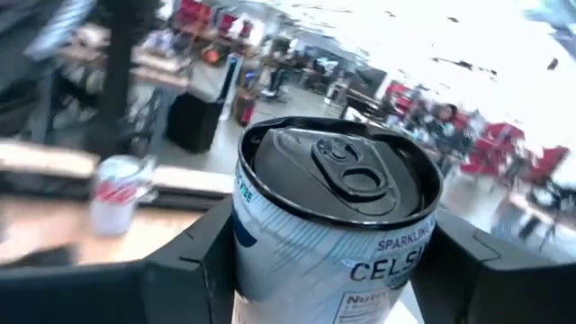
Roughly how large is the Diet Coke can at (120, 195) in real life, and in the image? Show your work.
True size ≈ 13.6 cm
Endpoints: (114, 235), (127, 156)
Apparent size = √((127 − 114)² + (235 − 156)²) = 80 px
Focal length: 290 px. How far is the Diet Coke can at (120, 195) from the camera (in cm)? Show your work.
Depth = focal length × true size / apparent size = 290 × 13.6 / 80 = 49.3 cm
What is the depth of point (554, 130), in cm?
349.6
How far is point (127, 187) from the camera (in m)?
0.464
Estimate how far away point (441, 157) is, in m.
3.738
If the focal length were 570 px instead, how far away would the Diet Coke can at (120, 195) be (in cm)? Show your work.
Depth = focal length × true size / apparent size = 570 × 13.6 / 80 = 96.9 cm
